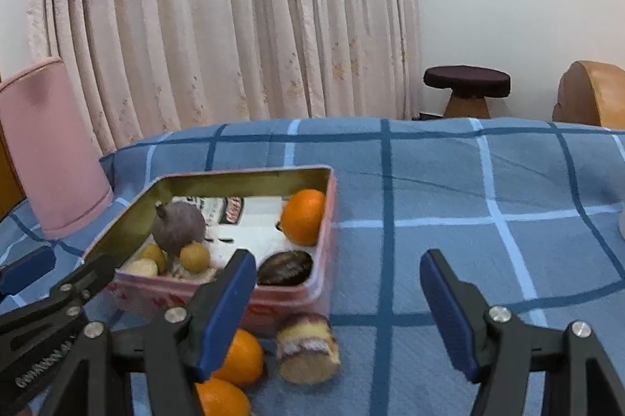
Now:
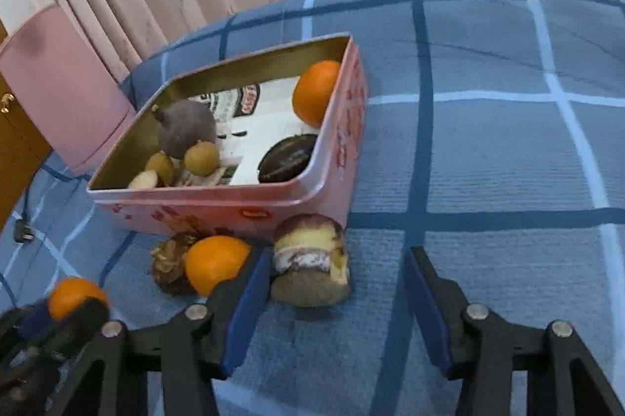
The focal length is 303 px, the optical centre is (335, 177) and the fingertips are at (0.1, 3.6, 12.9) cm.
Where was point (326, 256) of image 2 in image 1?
[325, 343]
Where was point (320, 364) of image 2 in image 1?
out of view
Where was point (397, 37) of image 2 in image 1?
[367, 170]
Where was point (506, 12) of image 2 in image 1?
[458, 150]
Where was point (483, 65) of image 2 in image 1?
[436, 196]
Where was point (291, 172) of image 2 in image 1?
[289, 280]
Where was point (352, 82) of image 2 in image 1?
[333, 210]
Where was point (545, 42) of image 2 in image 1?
[489, 174]
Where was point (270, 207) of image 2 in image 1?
[275, 306]
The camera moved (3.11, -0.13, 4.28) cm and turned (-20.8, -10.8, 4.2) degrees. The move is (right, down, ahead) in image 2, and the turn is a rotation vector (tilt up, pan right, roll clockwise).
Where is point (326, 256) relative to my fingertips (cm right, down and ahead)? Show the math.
In image 1: (325, 343)
Lens distortion: large, but it mostly cancels out here
Without the rotation = (325, 343) rotated by (20.8, 10.8, -4.2) degrees = (388, 219)
Shift in x = 388 - 326 = 62 px
Pixels from centre = 388 - 335 = 53 px
Depth = (focal length * move right - pixels from centre * move ahead) / shift = (303 * 3.11 - 53 * 4.28) / 62 = (942.33 - 226.84) / 62 = 715.49 / 62 = 11.5 cm
Right of the camera = (x - centre x) * depth / focal length = (326 - 335) * 11.5 / 303 = -0.3 cm
Down from the camera = (y - centre y) * depth / focal length = (256 - 177) * 11.5 / 303 = 3.0 cm
From the fingertips = (right, down, depth) - fingertips = (-0.3, 3.0, 11.5) - (0.1, 3.6, 12.9) = (-0.4, -0.6, -1.4) cm
Would the fingertips close on that exact spot? yes
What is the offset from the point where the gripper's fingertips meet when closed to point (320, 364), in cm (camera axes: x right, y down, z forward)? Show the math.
In image 1: out of view, so can't triangulate
Depth ≈ 11.2 cm
Right of the camera ≈ -0.6 cm
Down from the camera ≈ 8.0 cm
From the fingertips = (right, down, depth) - fingertips = (-0.6, 8.0, 11.2) - (0.1, 3.6, 12.9) = (-0.7, 4.4, -1.7) cm
Would the fingertips close on that exact spot? no
